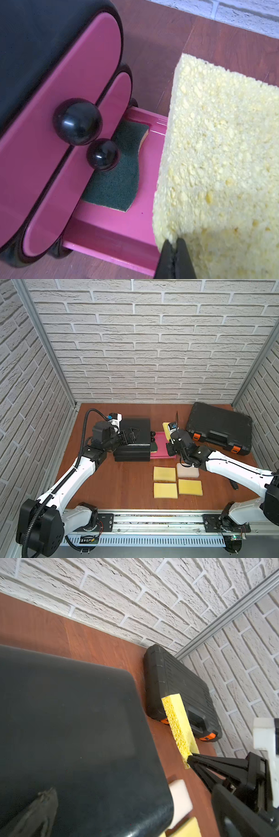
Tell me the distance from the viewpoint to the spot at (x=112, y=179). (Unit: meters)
0.244

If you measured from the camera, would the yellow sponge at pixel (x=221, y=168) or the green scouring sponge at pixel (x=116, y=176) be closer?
yellow sponge

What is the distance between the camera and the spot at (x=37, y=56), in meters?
0.129

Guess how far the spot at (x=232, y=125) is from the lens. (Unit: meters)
0.105

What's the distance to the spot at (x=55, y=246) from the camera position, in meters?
0.202

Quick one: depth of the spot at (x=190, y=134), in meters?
0.103

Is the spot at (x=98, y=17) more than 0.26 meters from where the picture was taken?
No.

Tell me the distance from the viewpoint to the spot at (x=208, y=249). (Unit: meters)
0.084

